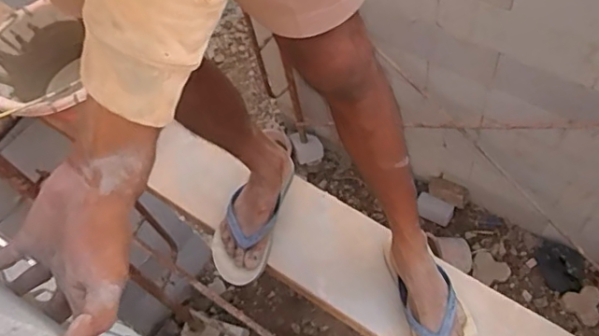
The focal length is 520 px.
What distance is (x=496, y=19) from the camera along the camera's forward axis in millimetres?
1658

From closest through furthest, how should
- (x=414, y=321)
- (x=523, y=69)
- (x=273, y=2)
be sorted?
1. (x=273, y=2)
2. (x=414, y=321)
3. (x=523, y=69)

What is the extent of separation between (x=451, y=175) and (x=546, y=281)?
0.68 metres

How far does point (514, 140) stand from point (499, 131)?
9.0 cm

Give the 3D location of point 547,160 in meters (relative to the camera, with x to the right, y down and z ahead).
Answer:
(1.048, -0.033, 2.085)

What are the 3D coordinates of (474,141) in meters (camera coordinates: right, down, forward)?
(0.746, -0.113, 2.142)

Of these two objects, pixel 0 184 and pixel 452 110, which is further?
pixel 452 110

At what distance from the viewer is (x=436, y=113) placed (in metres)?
2.12

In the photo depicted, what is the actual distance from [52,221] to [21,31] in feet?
2.85

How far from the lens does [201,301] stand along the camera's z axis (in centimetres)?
259.4

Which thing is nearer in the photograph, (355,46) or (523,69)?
(355,46)

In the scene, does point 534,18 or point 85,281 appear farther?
point 534,18

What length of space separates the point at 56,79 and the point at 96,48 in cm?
90.3

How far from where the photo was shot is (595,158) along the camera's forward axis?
1.95 m

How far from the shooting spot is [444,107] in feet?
6.85

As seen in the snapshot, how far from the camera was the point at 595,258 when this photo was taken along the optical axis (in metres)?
2.05

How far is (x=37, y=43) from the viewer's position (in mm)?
1163

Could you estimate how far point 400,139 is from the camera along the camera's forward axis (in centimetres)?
69.7

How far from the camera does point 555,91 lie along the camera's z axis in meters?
1.68

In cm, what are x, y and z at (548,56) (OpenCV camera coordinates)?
(81.5, -36.6, 161.4)

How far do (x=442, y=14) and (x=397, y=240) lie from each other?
123.4 cm

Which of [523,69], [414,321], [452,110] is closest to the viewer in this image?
[414,321]

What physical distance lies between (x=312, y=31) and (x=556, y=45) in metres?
1.32
